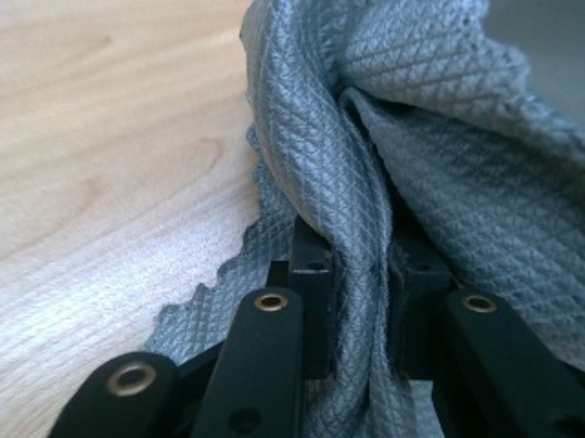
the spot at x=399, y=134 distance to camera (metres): 0.086
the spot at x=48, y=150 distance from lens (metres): 0.133
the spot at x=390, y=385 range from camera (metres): 0.082
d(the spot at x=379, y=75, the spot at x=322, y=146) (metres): 0.019
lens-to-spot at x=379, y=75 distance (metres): 0.083
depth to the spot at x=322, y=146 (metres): 0.084
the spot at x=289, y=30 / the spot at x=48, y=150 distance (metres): 0.096
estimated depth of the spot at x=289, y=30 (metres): 0.082
